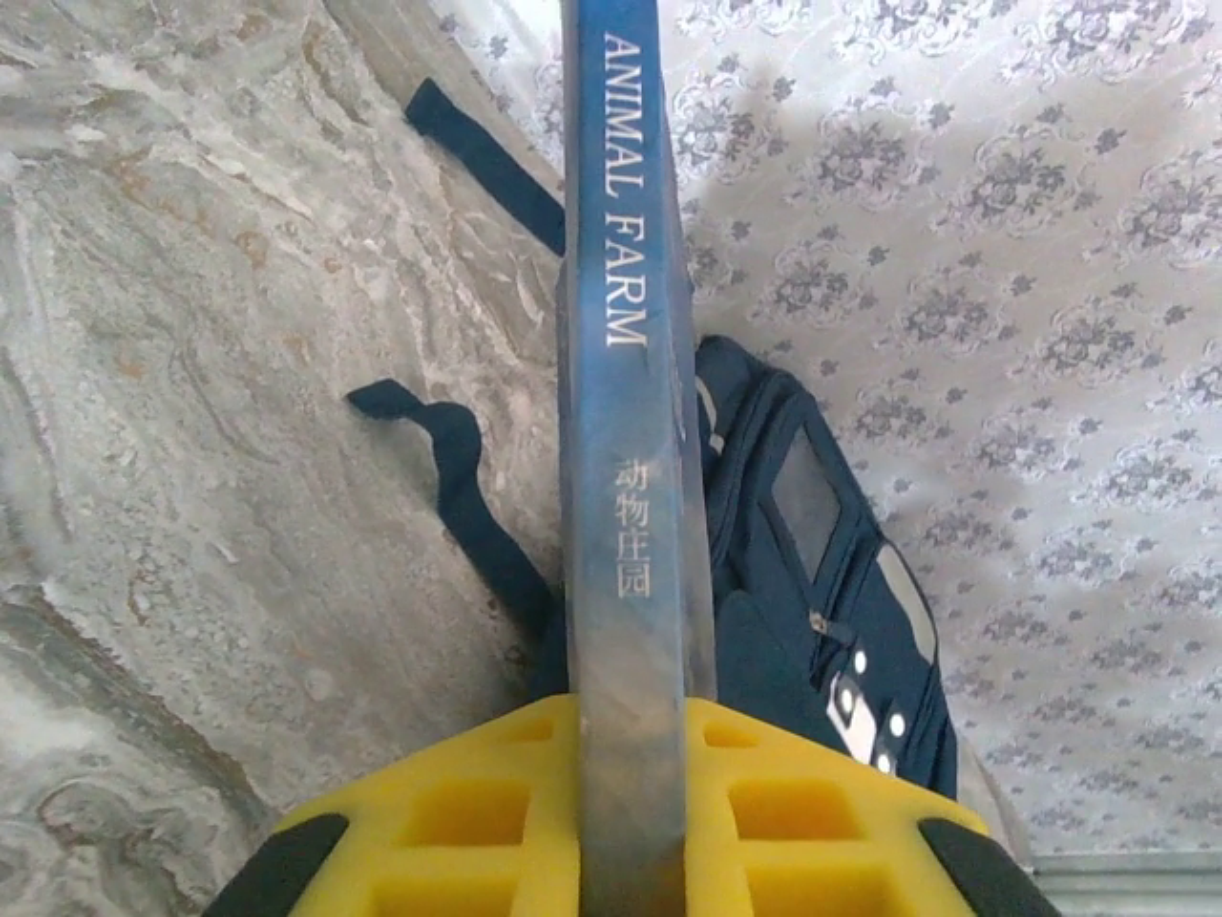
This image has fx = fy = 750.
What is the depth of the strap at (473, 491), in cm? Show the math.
True span: about 12.3 cm
Endpoints: (389, 379), (555, 599)
Span in pixels = sqrt((555 - 389)^2 + (599 - 379)^2) = 276 px
Distance = focal length * true span / span in pixels = 750 * 12.3 / 276 = 33.4 cm
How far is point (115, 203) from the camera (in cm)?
25.2
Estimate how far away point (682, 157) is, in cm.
48.6
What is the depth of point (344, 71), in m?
0.36
